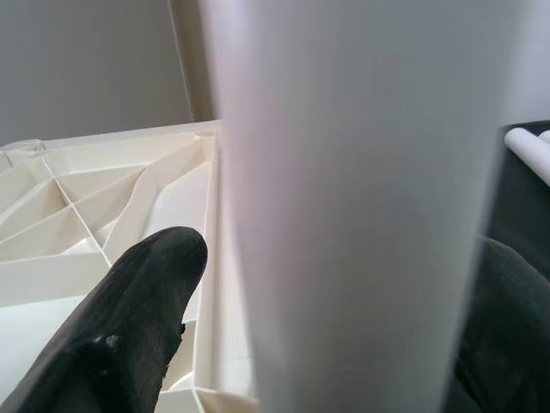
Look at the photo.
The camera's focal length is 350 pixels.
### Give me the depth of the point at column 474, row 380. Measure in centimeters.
I'd say 7 centimeters.

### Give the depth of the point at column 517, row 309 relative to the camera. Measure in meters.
Its depth is about 0.06 meters.

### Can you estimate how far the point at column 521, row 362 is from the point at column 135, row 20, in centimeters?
Somewhere around 98 centimeters.

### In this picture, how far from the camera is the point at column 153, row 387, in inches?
3 inches.

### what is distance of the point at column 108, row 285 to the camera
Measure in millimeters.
The depth is 67 millimeters.

